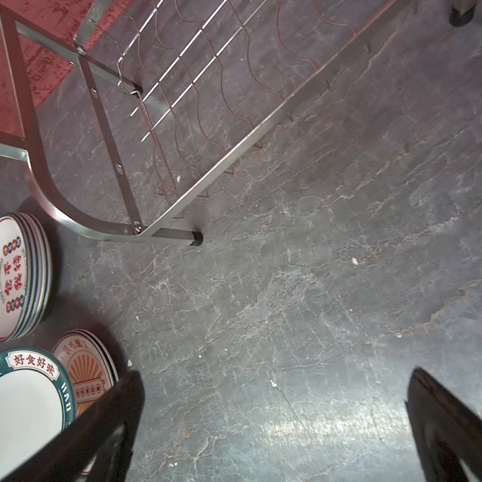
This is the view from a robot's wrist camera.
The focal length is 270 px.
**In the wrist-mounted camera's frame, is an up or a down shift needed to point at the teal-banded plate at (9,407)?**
Direction: down.

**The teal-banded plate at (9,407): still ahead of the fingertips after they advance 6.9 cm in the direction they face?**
yes

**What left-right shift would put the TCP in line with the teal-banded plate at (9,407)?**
33.4 cm to the left.

